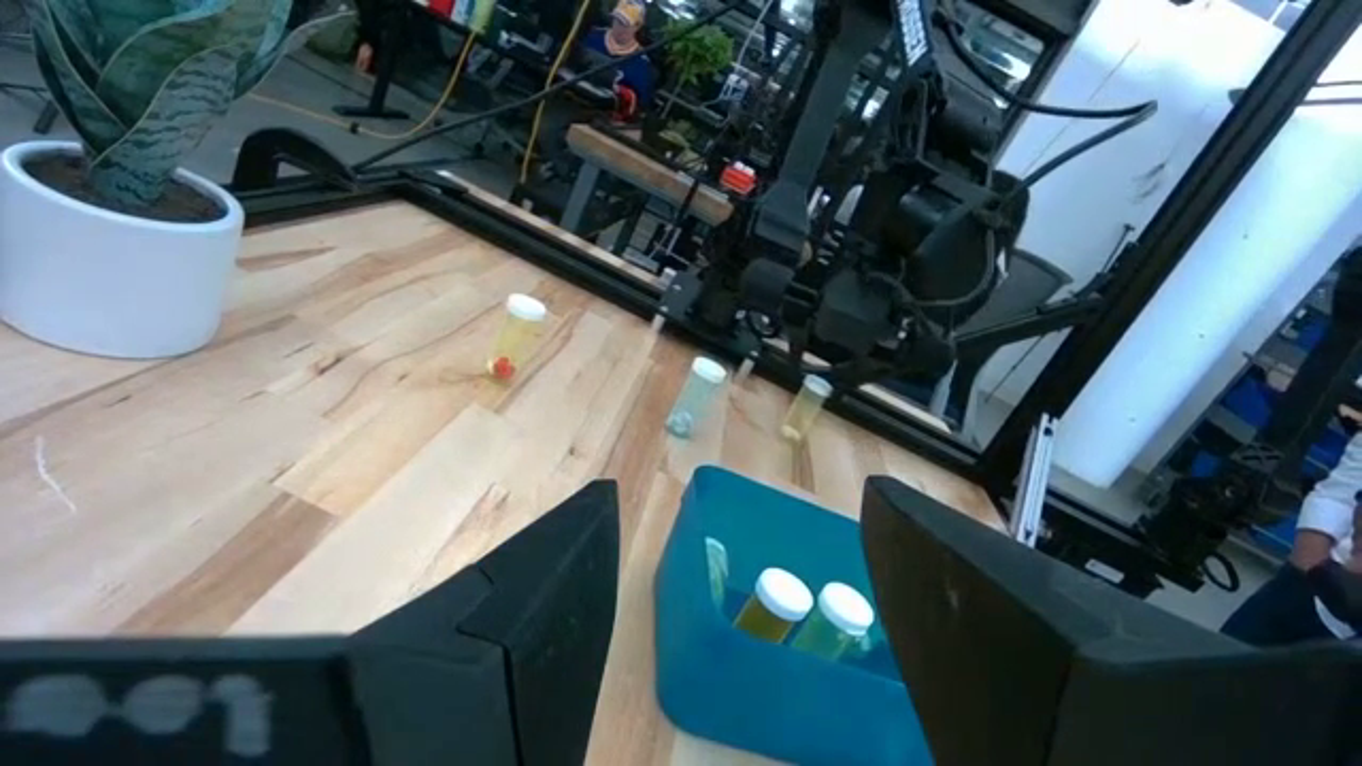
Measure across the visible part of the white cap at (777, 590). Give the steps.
Real size ~ 2.8 cm
Endpoints: (758, 578), (807, 611)
Size in pixels = sqrt((807 - 758)**2 + (611 - 578)**2) = 59 px
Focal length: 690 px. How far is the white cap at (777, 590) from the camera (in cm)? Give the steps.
Distance = focal length * real size / size in pixels = 690 * 2.8 / 59 = 32.7 cm
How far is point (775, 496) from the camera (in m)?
0.393
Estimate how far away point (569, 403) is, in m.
0.530
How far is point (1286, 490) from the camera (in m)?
0.730
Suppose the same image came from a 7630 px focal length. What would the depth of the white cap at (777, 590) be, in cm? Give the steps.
Distance = focal length * real size / size in pixels = 7630 * 2.8 / 59 = 362.1 cm
